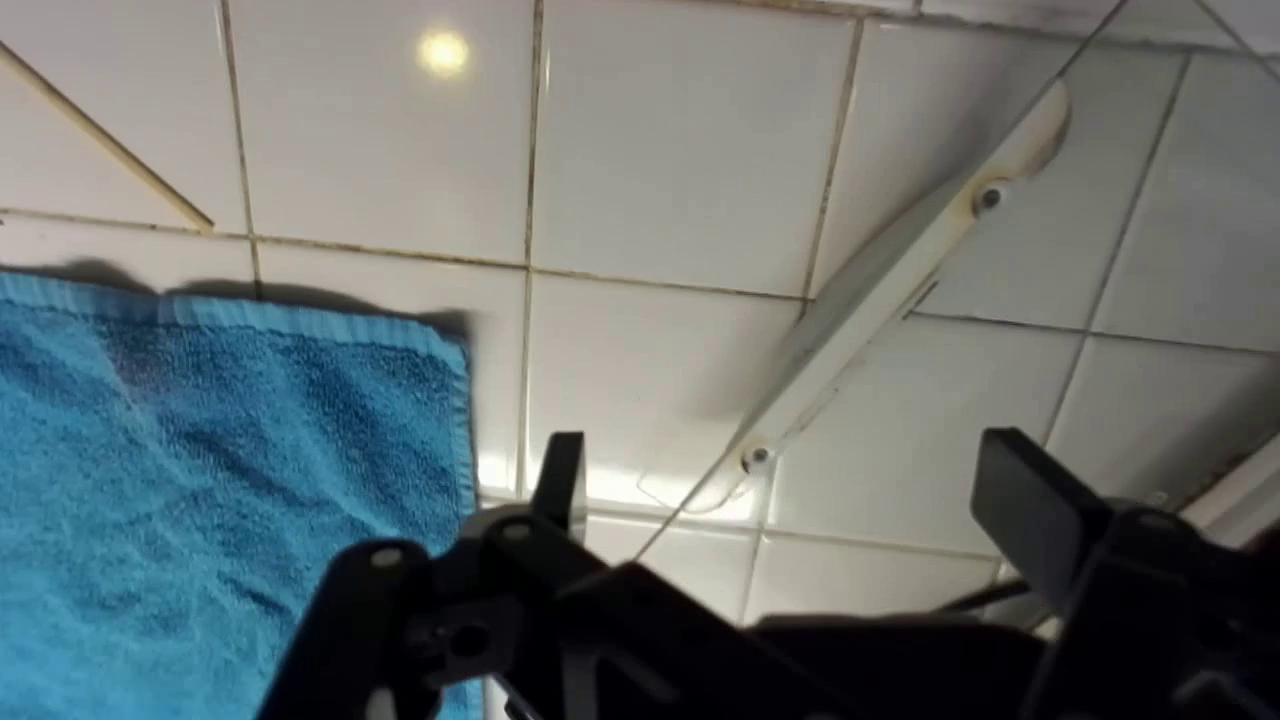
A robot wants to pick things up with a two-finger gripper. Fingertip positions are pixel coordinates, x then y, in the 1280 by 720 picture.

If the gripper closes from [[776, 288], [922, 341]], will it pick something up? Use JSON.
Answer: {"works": true}

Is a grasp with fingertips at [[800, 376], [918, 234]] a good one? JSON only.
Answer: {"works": false, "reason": "too_narrow"}

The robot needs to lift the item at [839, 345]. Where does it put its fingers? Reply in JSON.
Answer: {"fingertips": [[806, 298], [887, 342]]}

